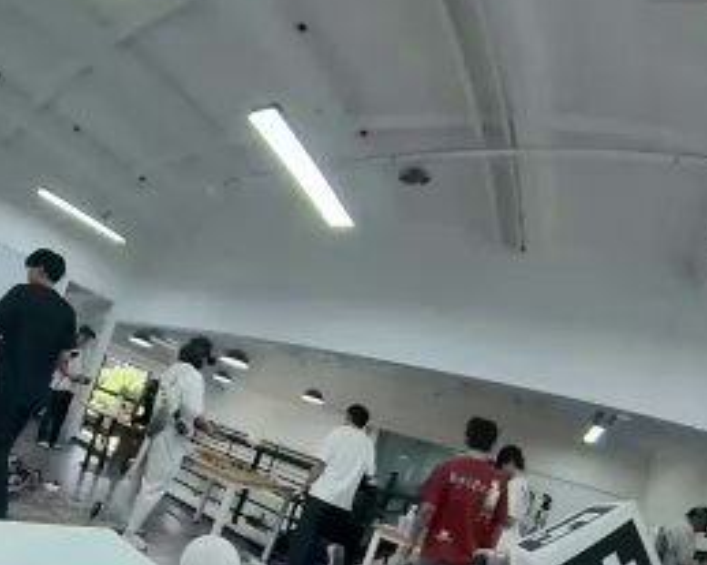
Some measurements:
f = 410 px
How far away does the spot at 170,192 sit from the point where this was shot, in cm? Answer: Somewhere near 513.6 cm.
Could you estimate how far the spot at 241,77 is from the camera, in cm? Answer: Depth: 336.4 cm.
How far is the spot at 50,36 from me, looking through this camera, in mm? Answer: The spot at 50,36 sits about 2980 mm away.
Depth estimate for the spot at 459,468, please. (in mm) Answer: I'd say 2061 mm.
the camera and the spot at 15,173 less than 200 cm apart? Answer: no
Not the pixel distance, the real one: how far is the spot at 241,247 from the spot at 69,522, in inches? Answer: My estimate is 147.4 in.
